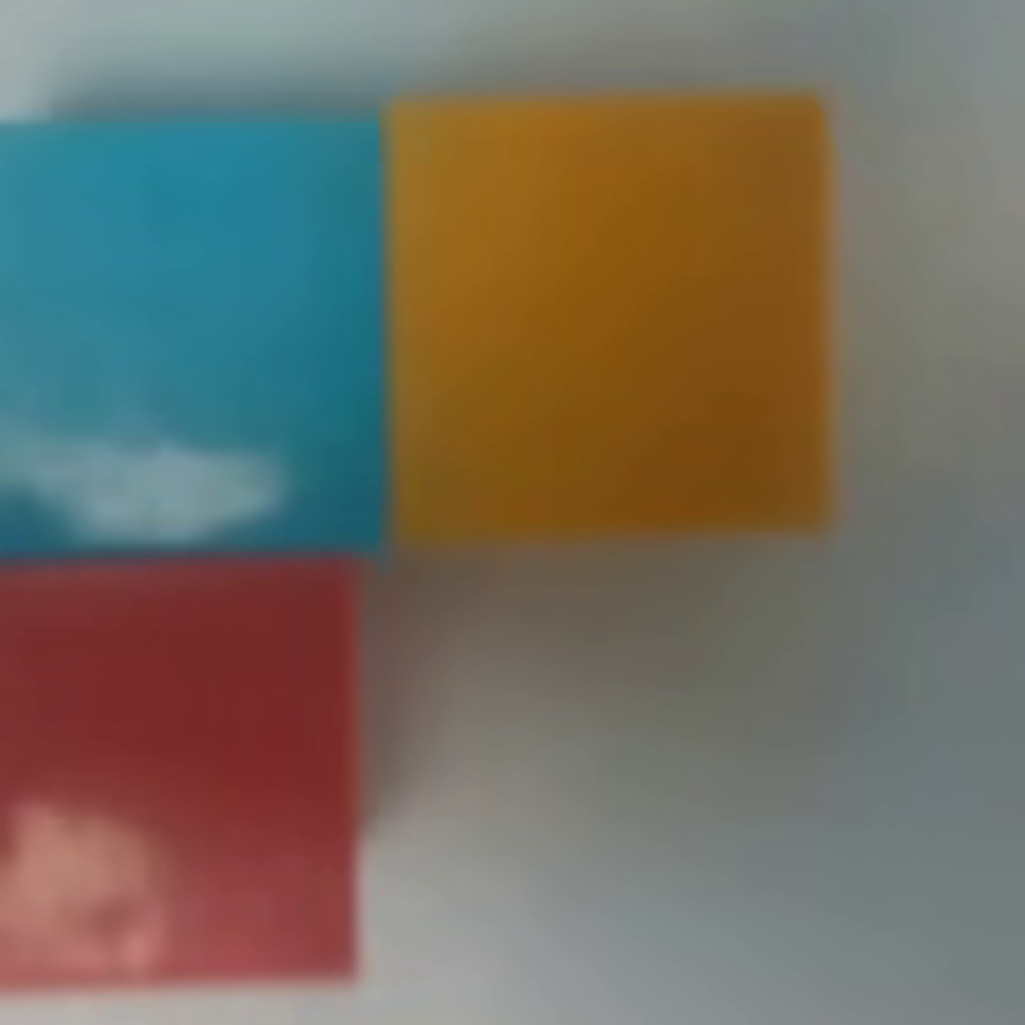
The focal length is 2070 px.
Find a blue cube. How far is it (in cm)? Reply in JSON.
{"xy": [165, 338], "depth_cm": 18.3}
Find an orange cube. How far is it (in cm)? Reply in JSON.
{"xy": [614, 318], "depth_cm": 18.3}
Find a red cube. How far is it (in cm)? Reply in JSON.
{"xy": [134, 774], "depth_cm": 17.9}
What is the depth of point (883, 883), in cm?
22.5
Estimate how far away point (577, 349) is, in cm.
18.3
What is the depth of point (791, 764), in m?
0.225
